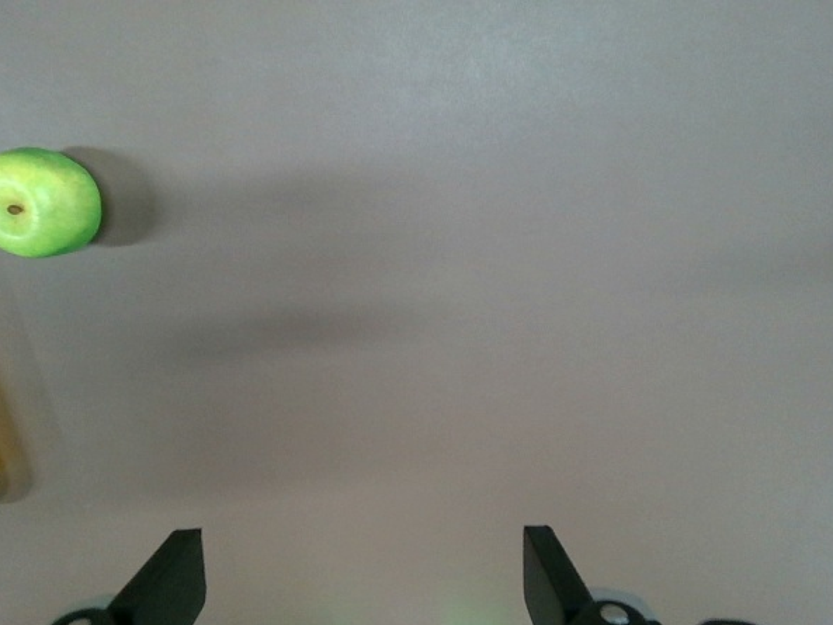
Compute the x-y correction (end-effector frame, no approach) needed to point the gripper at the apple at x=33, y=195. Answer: 0.243 m left and 0.134 m up
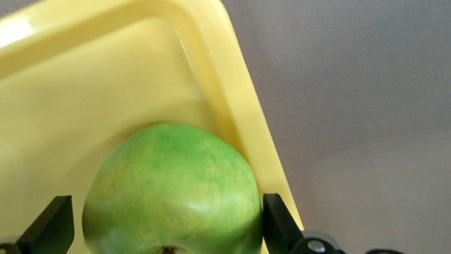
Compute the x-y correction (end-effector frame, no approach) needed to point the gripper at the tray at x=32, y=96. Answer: 0.073 m left and 0.051 m up
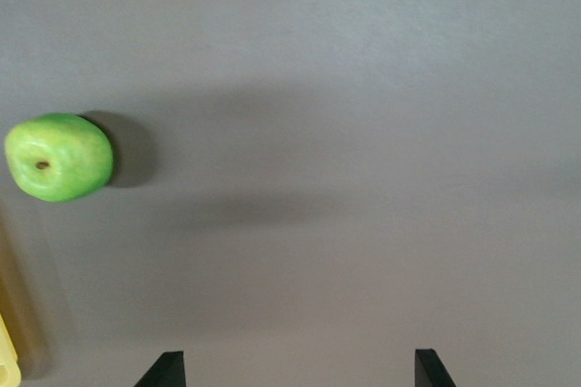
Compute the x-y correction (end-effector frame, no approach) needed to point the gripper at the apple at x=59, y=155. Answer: 0.216 m left and 0.091 m up
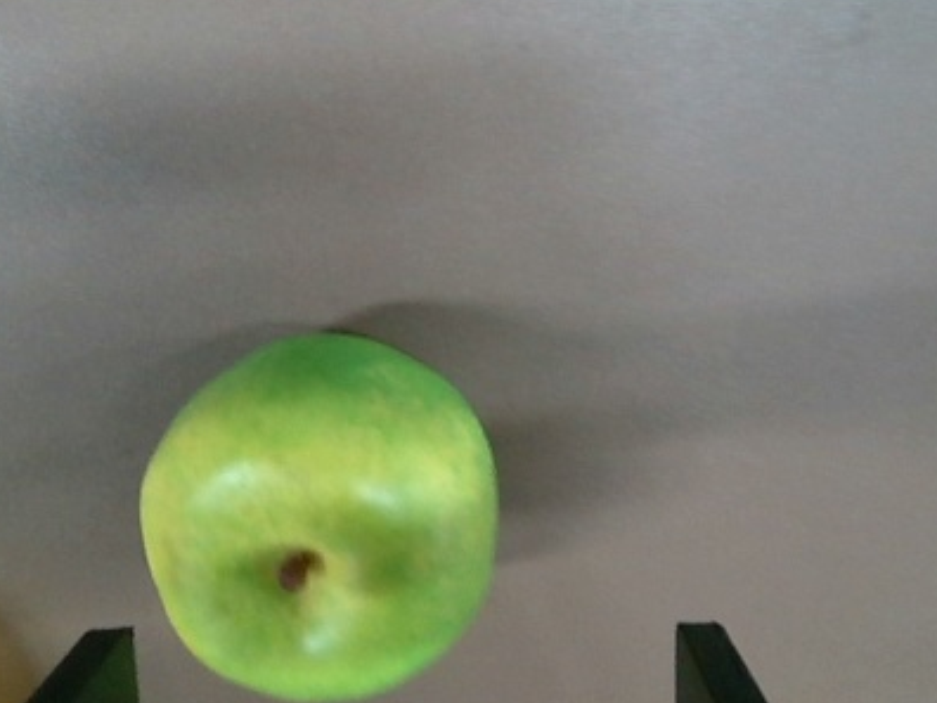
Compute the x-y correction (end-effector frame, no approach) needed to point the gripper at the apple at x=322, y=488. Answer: 0.018 m left and 0.021 m up
